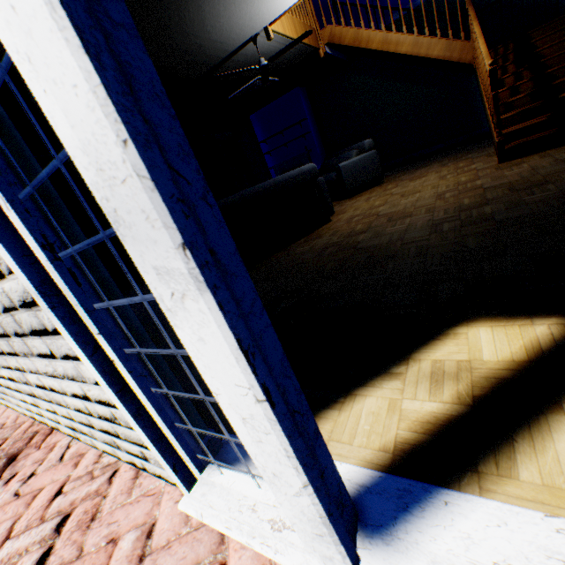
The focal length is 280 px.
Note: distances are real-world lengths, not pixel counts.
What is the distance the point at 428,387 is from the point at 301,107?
9.84 m

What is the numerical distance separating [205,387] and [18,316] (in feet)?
3.42

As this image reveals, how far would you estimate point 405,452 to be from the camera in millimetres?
994

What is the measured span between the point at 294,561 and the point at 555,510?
71 cm

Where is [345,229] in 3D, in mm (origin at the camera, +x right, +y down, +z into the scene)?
(907, -767, 4059)

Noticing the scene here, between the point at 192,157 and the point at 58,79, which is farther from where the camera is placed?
the point at 192,157

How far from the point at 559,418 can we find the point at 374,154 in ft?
20.6

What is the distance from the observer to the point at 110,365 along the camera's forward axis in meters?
0.94

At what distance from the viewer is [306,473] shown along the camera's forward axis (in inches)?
24.4

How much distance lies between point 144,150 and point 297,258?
327cm

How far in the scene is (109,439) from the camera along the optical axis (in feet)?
4.59

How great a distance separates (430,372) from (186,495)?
3.79 ft

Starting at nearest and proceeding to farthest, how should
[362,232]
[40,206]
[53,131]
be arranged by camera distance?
[40,206] < [362,232] < [53,131]

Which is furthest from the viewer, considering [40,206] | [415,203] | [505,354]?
[415,203]

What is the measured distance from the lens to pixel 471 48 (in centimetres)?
557

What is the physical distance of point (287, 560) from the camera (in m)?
0.84

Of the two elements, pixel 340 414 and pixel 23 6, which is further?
pixel 340 414

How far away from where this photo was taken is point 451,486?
854 millimetres

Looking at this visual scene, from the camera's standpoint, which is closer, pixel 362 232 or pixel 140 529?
pixel 140 529

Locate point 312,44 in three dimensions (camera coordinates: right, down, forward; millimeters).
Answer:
(662, -5175, 6145)

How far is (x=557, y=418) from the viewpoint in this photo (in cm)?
91

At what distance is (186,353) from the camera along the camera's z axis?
235 cm

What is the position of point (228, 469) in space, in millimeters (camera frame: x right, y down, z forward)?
(-220, 757, 1146)
